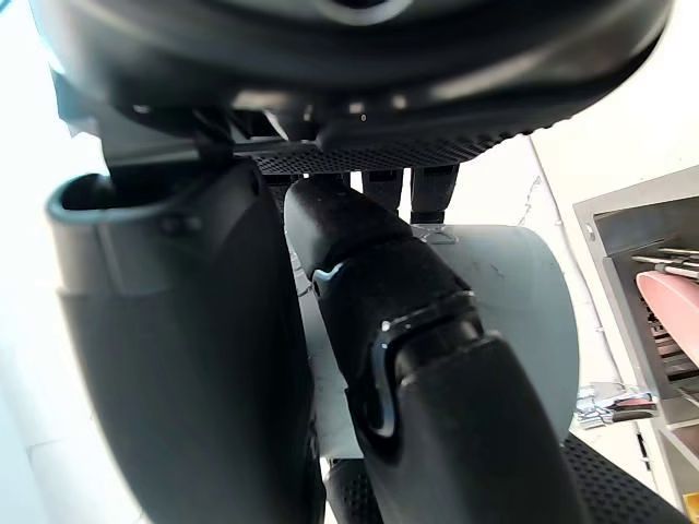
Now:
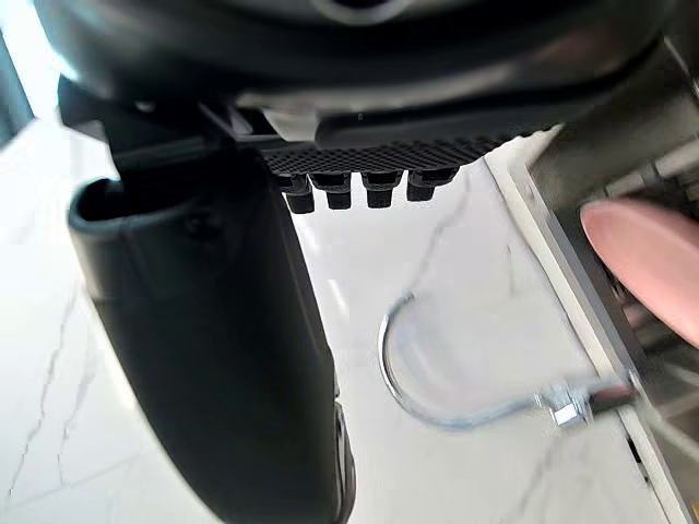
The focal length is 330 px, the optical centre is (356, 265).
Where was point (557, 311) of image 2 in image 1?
[596, 331]
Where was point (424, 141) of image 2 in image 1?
on the gripper
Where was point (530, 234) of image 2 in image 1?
[580, 262]
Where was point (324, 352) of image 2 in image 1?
on the gripper
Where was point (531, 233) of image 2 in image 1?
[582, 261]
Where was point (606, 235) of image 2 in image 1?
[650, 292]
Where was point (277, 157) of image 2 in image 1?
on the gripper
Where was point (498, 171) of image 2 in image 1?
[558, 203]
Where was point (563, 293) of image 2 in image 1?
[604, 319]
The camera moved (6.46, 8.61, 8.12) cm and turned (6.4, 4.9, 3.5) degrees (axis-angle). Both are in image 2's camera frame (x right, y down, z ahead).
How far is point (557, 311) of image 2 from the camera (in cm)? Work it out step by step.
Same point in image 1: (596, 331)
Lens distortion: small
Without the rotation = (596, 331) rotated by (-6.4, -4.9, -3.5) degrees = (565, 352)
Disparity in y = 352 - 311 = 41 px
Pixels from centre = 352 - 265 = 87 px
Depth = (focal length * move down - pixels from centre * move ahead) / disparity = (330 * 8.61 - 87 * 8.12) / 41 = (2841.3 - 706.44) / 41 = 2134.86 / 41 = 52.1 cm
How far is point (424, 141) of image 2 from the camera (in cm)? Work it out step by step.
Same point in image 1: it moves with the camera, so can't triangulate
Depth by eye ~ 6.6 cm
